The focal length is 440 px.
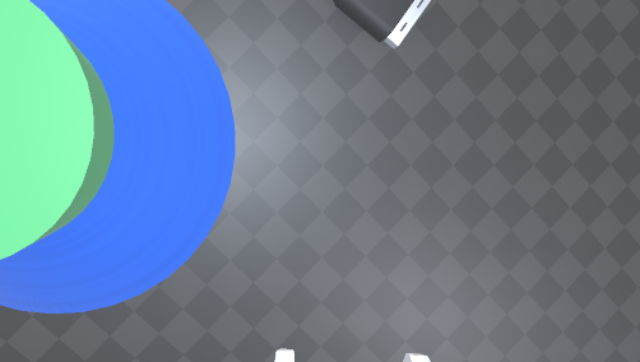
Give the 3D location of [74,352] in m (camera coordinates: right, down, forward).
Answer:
(-0.103, 0.072, 0.169)

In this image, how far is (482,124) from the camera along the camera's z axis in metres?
0.220

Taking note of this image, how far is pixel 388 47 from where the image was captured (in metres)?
0.204

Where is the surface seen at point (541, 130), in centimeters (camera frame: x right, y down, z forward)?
(10.1, -2.3, 22.9)

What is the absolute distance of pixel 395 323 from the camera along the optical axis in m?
0.212

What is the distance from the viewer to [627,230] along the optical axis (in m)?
0.247

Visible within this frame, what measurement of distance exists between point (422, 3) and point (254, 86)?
0.260 feet

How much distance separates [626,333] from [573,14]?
0.160m

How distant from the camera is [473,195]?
0.724 ft

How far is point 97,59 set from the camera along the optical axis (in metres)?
0.059

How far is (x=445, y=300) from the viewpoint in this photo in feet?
0.719

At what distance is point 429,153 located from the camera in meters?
0.213

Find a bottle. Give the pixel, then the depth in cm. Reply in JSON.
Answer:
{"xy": [3, 128], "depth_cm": 4.0}
